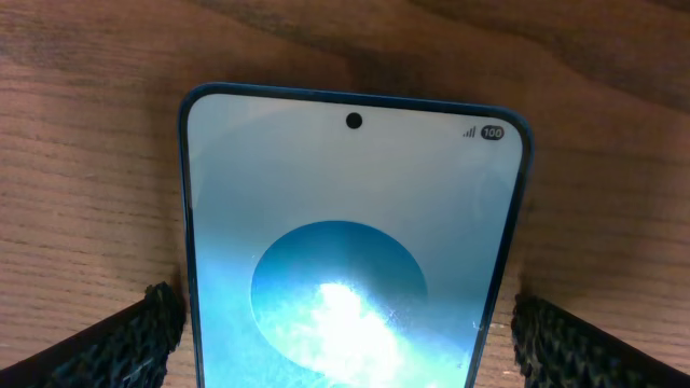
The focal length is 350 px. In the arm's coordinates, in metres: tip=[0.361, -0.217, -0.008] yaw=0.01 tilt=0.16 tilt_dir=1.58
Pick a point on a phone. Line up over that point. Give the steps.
Phone: at (353, 189)
Going straight down, the gripper lands at: (344, 318)
Error right in the image ≈ 0.002 m
Error up in the image ≈ 0.038 m
Image right, in the arm's axes = (cos(yaw), sin(yaw)) = (cos(0.01), sin(0.01)) = (1.000, 0.010)
Image up, in the arm's axes = (-sin(yaw), cos(yaw)) = (-0.010, 1.000)
Move = error right * image right + error up * image up = 0.002 * (1.000, 0.010) + 0.038 * (-0.010, 1.000) = (0.002, 0.038) m
Target = tip + move = (0.361, -0.217) + (0.002, 0.038) = (0.363, -0.179) m
Distance to move = sqrt(0.002^2 + 0.038^2) = 0.038 m
Lined up to begin with (within 0.02 m)? 0.038 >= 0.02, so no
